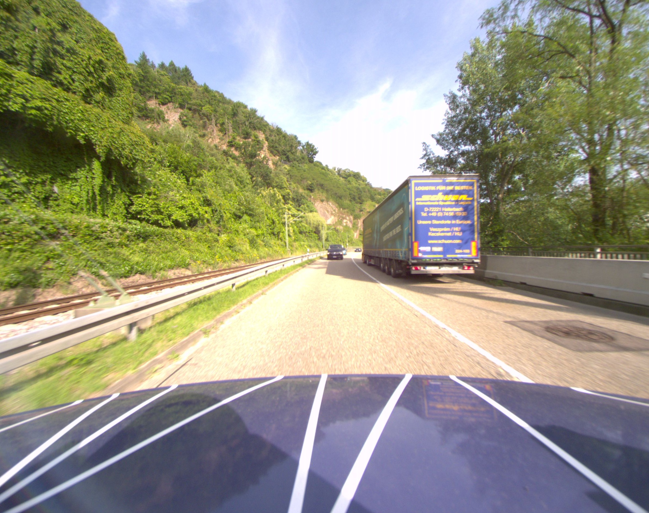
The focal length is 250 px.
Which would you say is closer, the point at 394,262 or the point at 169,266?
the point at 394,262

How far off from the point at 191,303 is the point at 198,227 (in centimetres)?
2311

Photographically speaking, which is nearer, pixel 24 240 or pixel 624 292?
pixel 624 292

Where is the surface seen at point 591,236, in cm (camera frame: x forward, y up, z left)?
(823, 66, -884)

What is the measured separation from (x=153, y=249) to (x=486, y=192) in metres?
16.5

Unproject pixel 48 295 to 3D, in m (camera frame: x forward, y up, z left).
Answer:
(8.67, -1.35, 9.52)

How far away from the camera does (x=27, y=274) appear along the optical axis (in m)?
8.40

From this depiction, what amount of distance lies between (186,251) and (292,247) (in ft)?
91.6

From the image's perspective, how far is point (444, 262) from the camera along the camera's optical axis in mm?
7979

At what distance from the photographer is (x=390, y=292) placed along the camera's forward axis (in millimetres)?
9028

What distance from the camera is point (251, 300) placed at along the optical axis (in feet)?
24.5

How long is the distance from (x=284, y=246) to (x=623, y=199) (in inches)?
1459

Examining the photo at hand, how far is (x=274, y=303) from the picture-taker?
7.70 metres

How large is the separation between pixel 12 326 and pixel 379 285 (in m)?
10.3

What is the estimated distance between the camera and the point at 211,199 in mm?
25178

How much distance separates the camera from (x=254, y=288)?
9048mm

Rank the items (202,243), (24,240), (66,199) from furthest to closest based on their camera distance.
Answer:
(202,243) → (66,199) → (24,240)

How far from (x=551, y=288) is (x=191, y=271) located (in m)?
17.7

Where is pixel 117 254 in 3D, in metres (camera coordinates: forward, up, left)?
(11.83, 0.10, 9.82)

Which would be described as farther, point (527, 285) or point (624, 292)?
point (527, 285)

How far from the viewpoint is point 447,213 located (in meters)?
7.75

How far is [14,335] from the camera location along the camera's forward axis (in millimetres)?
5082

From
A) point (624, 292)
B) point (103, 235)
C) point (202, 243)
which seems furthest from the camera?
point (202, 243)
